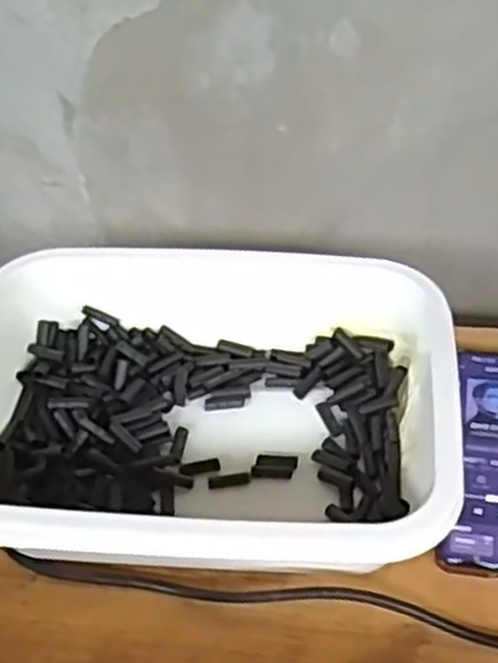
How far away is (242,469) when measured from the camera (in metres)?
0.533

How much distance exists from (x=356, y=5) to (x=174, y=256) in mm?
195

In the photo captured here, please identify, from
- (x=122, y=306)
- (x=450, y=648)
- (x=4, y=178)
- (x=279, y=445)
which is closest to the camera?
(x=450, y=648)

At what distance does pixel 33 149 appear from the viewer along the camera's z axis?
65.5 centimetres

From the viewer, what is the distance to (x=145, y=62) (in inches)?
23.28

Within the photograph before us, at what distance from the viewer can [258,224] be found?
0.680 meters

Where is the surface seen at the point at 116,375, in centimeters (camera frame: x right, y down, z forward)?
(-8.8, 2.9, 57.7)

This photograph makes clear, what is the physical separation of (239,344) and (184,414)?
66 mm

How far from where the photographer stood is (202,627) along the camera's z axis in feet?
1.580

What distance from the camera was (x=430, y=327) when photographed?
20.35 inches

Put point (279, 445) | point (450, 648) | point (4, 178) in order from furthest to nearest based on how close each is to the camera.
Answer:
point (4, 178), point (279, 445), point (450, 648)

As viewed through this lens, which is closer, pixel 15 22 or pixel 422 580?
pixel 422 580

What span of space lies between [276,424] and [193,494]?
0.072 m

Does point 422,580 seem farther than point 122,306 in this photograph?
No

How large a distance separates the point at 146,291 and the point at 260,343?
0.280 feet

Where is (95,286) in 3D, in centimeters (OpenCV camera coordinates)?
(-10.4, -3.0, 59.3)

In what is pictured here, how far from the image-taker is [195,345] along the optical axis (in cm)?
59.5

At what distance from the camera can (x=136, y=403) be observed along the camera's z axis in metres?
0.562

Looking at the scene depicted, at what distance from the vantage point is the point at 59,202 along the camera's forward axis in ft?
2.237

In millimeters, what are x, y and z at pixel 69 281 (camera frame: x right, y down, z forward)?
(-120, -33, 589)

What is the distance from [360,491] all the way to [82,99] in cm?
33.2

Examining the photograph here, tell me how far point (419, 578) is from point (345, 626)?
53 millimetres

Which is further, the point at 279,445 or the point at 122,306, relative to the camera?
the point at 122,306
